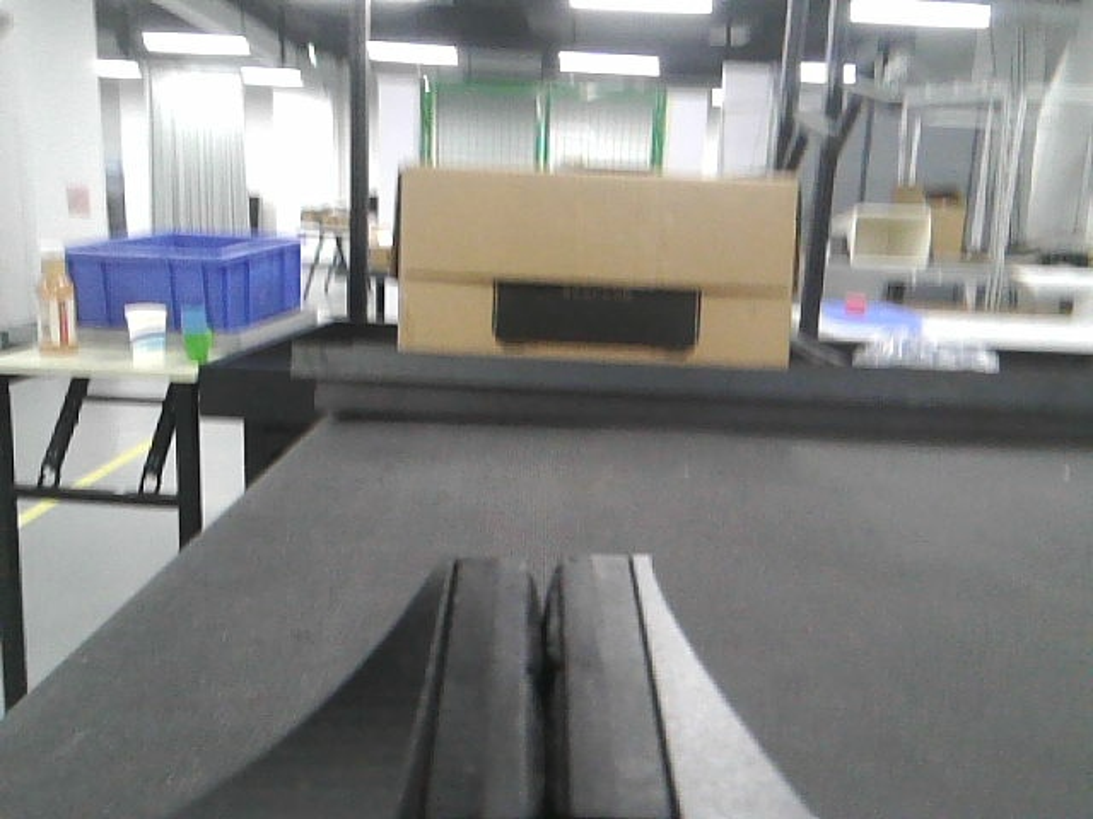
the black label @ (567,314) camera range (cm) = 99
the black label @ (567,314) breadth (cm) = 7
the black label @ (567,314) length (cm) = 24
longest side of the cardboard box @ (567,265) (cm) = 46
the cardboard box @ (567,265) real width (cm) = 21
the blue bin @ (245,277) distance from lens (cm) = 160
